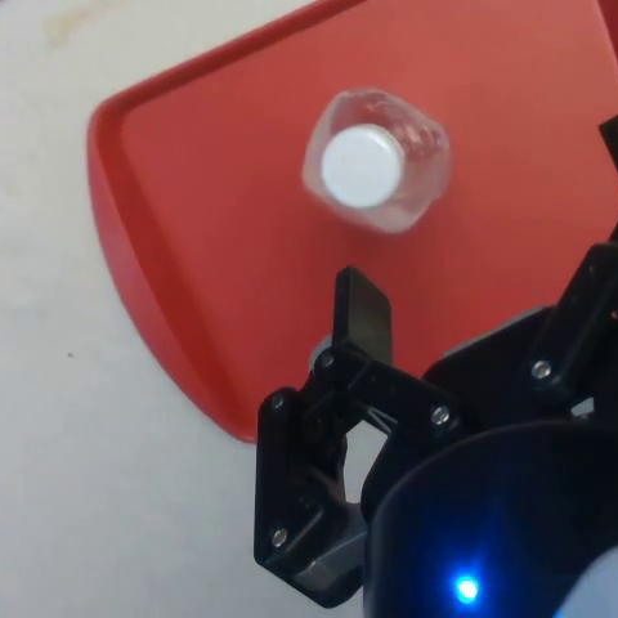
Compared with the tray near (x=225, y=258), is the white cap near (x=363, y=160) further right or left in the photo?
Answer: right
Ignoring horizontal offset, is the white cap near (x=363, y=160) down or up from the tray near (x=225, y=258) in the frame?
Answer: up
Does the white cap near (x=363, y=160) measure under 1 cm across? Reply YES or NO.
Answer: NO
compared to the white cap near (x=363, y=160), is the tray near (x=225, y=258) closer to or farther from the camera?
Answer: farther
